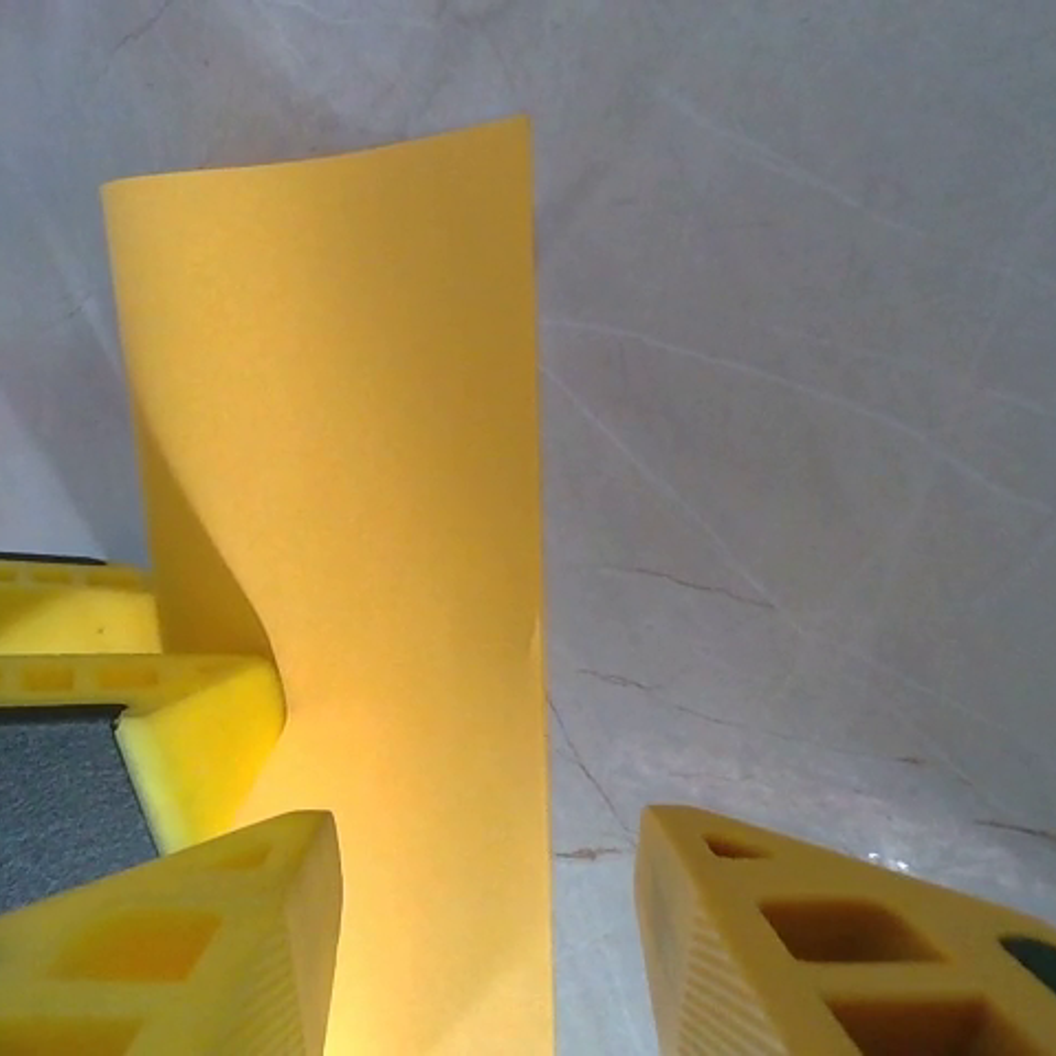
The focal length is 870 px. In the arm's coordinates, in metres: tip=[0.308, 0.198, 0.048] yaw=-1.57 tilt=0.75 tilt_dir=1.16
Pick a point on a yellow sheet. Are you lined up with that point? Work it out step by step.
Yellow sheet: at (328, 317)
Spot straight below the gripper: (660, 742)
Error right in the picture ≈ -0.064 m
Error up in the picture ≈ 0.061 m
Picture right, in the arm's axes = (cos(yaw), sin(yaw)) = (cos(-1.57), sin(-1.57)) = (0.001, -1.000)
Picture up, in the arm's axes = (-sin(yaw), cos(yaw)) = (1.000, 0.001)
Move = error right × picture right + error up × picture up = -0.064 × (0.001, -1.000) + 0.061 × (1.000, 0.001) = (0.061, 0.064) m
Target = tip + move = (0.308, 0.198) + (0.061, 0.064) = (0.369, 0.262) m
Distance to move = √(0.061² + 0.064²) = 0.088 m
Lined up (within 0.02 m)? 0.088 ≥ 0.02, so no
